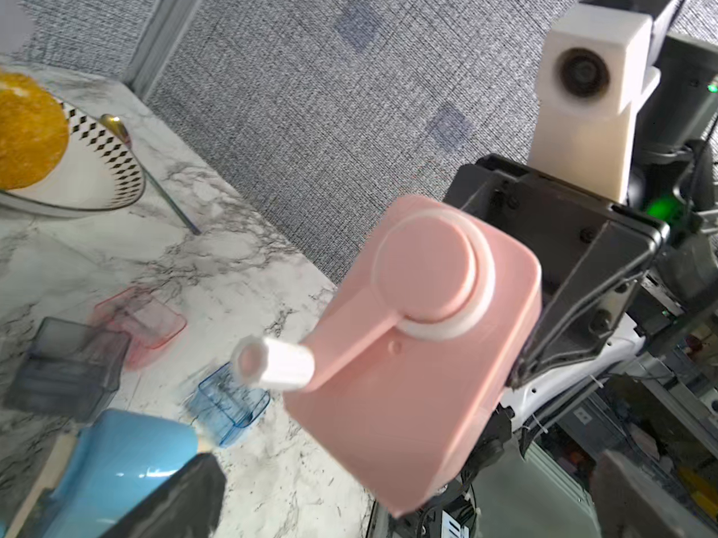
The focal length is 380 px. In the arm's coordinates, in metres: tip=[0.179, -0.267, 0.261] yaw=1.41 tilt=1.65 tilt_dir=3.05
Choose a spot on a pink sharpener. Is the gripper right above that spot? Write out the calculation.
Pink sharpener: at (425, 344)
Going straight down, the gripper lands at: (400, 470)
Offset right in the picture ≈ -0.011 m (measured in the arm's xy plane; from this camera angle, the point appears right of the landing spot)
Offset up in the picture ≈ 0.016 m
Picture right, in the arm's axes = (cos(yaw), sin(yaw)) = (cos(1.41), sin(1.41)) = (0.160, 0.987)
Picture up, in the arm's axes = (-sin(yaw), cos(yaw)) = (-0.987, 0.160)
Move = offset right × picture right + offset up × picture up = -0.011 × (0.160, 0.987) + 0.016 × (-0.987, 0.160) = (-0.018, -0.008) m
Goal = tip + move = (0.179, -0.267) + (-0.018, -0.008) = (0.161, -0.275) m
Length of the move = √((-0.018)² + (-0.008)²) = 0.01970 m
Lined up (within 0.02 m)? 0.01970 < 0.02, so yes
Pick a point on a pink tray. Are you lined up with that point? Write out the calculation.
Pink tray: at (143, 319)
Going straight down, the gripper lands at: (400, 470)
Offset right in the picture ≈ -0.120 m
Offset up in the picture ≈ 0.253 m
Picture right, in the arm's axes = (cos(yaw), sin(yaw)) = (cos(1.41), sin(1.41)) = (0.160, 0.987)
Picture up, in the arm's axes = (-sin(yaw), cos(yaw)) = (-0.987, 0.160)
Move = offset right × picture right + offset up × picture up = -0.120 × (0.160, 0.987) + 0.253 × (-0.987, 0.160) = (-0.269, -0.078) m
Goal = tip + move = (0.179, -0.267) + (-0.269, -0.078) = (-0.090, -0.345) m
Length of the move = √((-0.269)² + (-0.078)²) = 0.280 m
Lined up (within 0.02 m)? 0.280 ≥ 0.02, so no
